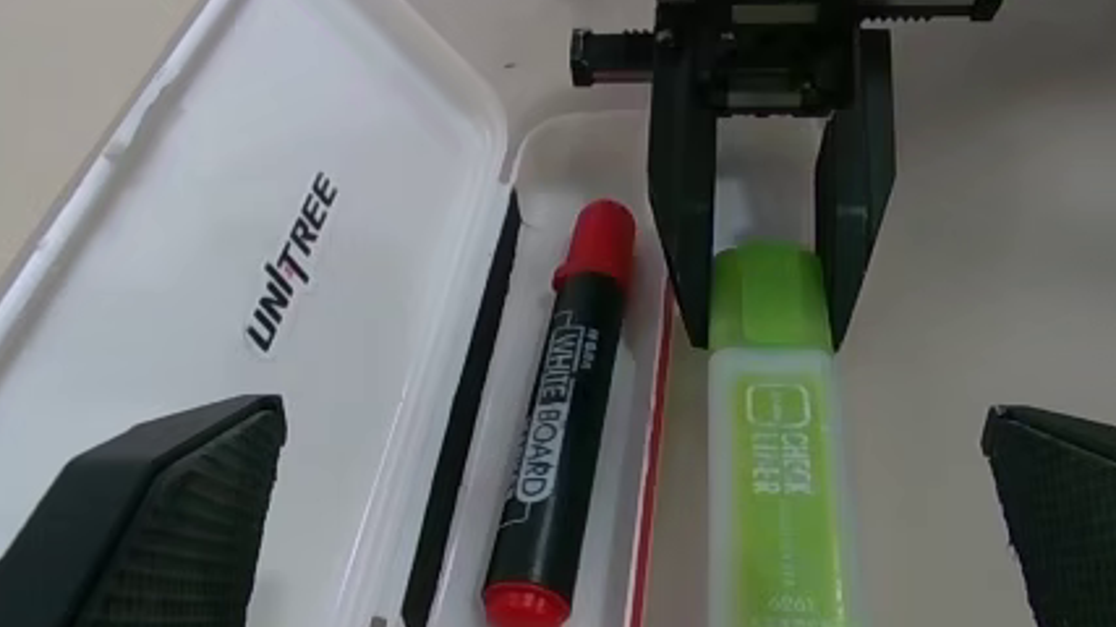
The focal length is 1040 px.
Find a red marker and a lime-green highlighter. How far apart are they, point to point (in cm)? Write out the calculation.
Red marker: pixel (552, 419), depth ~ 23.5 cm
Lime-green highlighter: pixel (782, 492), depth ~ 19.5 cm
Offset in the image plane ~ 4.5 cm
Depth offset = 23.5 - 19.5 = 4.0 cm
Total distance = sqrt(offset in the image plane**2 + depth offset**2) = sqrt(4.5**2 + 4.0**2) = 6.0 cm
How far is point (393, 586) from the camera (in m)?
0.208
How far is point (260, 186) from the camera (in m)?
0.219
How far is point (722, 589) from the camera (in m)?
0.185
